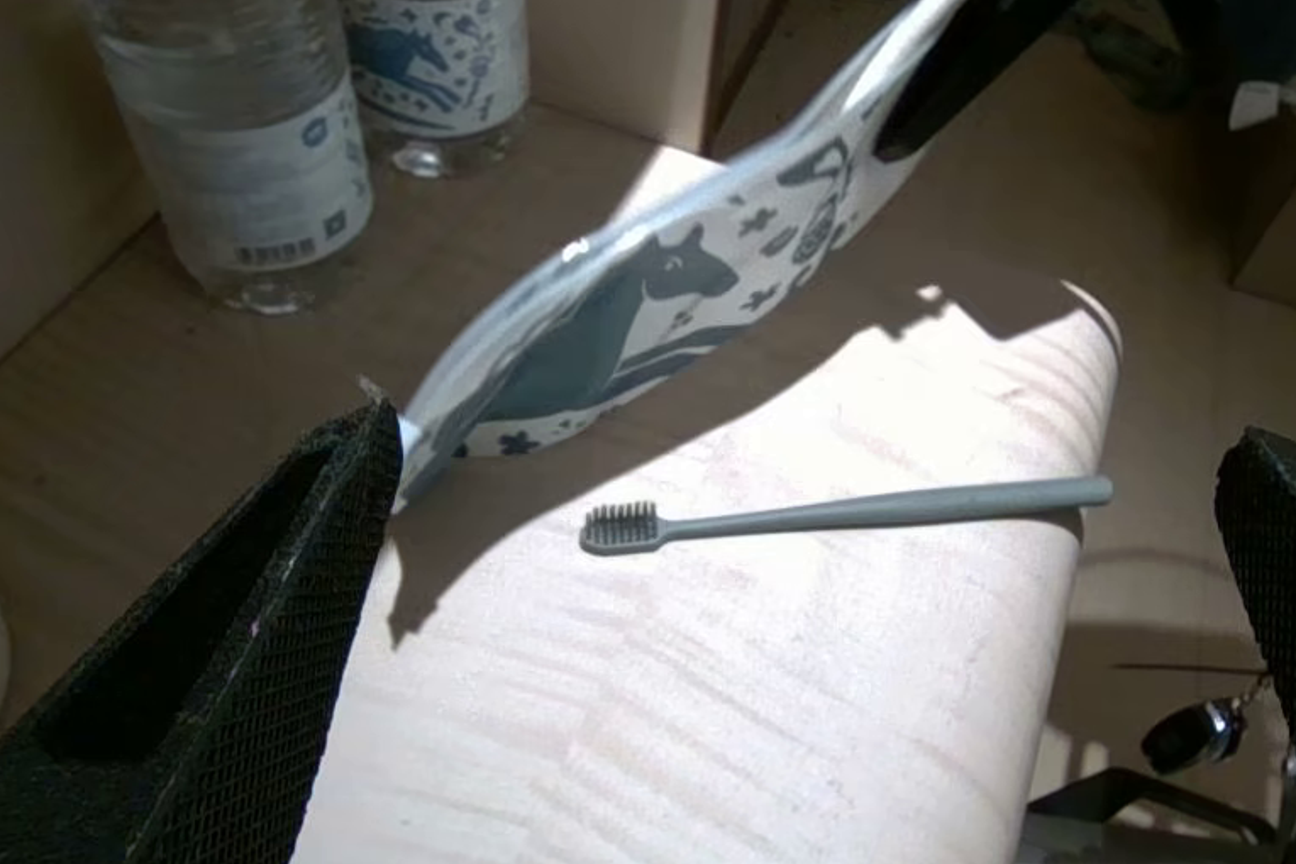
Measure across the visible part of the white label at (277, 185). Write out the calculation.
Physical span: about 5.8 cm
Edges: (186, 210), (364, 162)
Apparent span = sqrt((364 - 186)^2 + (210 - 162)^2) = 184 px
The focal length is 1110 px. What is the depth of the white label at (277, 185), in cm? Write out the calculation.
Depth = focal length * physical span / apparent span = 1110 * 5.8 / 184 = 35.0 cm
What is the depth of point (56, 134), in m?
0.354
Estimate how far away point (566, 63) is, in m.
0.458
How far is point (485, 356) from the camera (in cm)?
29.2
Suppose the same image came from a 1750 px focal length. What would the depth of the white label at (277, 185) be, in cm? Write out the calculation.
Depth = focal length * physical span / apparent span = 1750 * 5.8 / 184 = 55.2 cm
